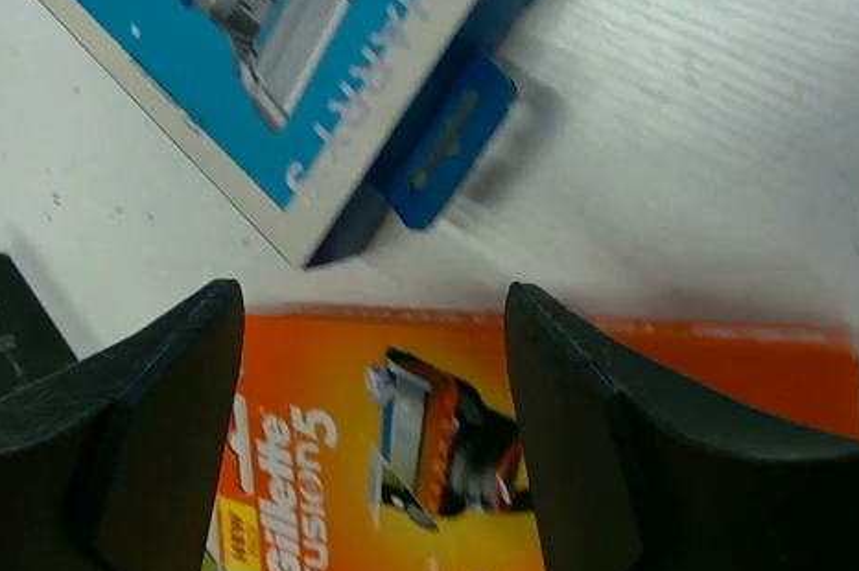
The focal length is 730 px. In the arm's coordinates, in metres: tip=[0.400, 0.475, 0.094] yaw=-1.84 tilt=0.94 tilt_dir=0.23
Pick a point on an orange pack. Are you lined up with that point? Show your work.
Orange pack: at (375, 509)
Spot straight below the gripper: (509, 241)
Error right in the picture ≈ -0.033 m
Error up in the picture ≈ -0.083 m
Picture right, in the arm's axes = (cos(yaw), sin(yaw)) = (cos(-1.84), sin(-1.84)) = (-0.266, -0.964)
Picture up, in the arm's axes = (-sin(yaw), cos(yaw)) = (0.964, -0.266)
Move = error right × picture right + error up × picture up = -0.033 × (-0.266, -0.964) + (-0.083) × (0.964, -0.266) = (-0.071, 0.054) m
Target = tip + move = (0.400, 0.475) + (-0.071, 0.054) = (0.329, 0.529) m
Distance to move = √((-0.071)² + 0.054²) = 0.089 m
Lined up (within 0.02 m)? 0.089 ≥ 0.02, so no
